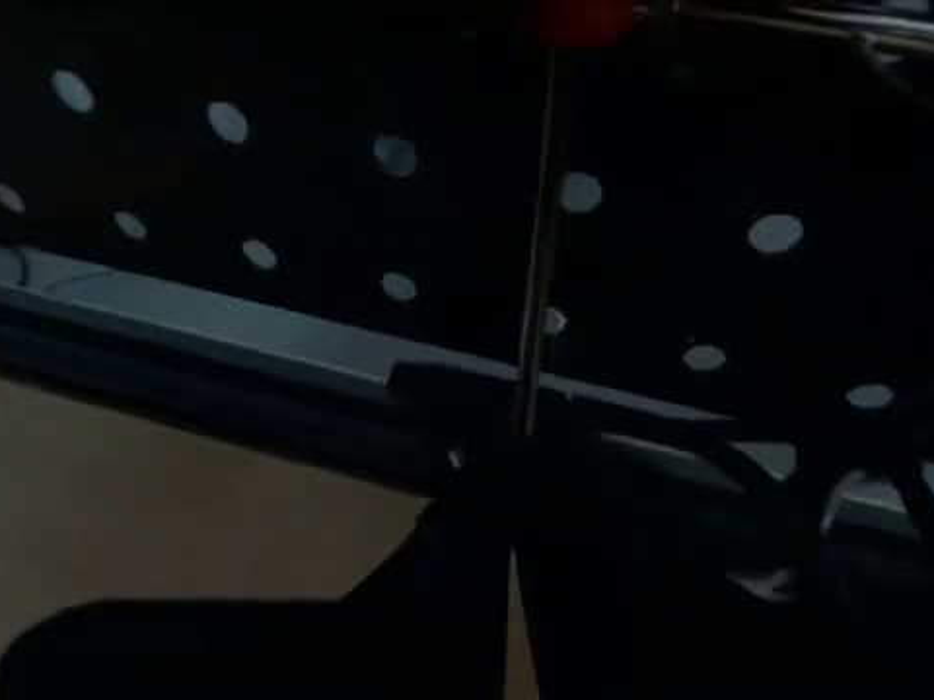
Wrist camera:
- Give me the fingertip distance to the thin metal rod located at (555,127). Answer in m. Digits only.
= 0.055
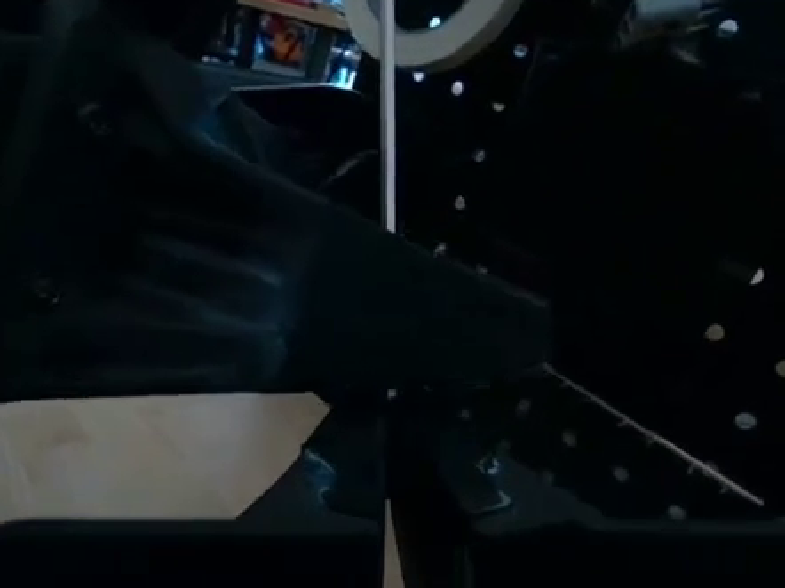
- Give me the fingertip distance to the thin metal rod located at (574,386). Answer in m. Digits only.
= 0.267
